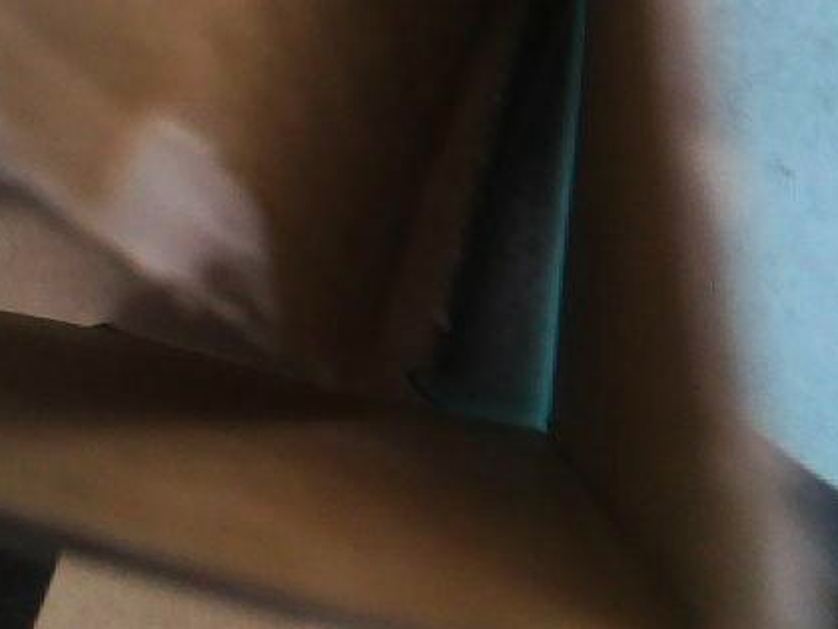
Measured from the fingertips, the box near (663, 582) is 3.9 centimeters away.
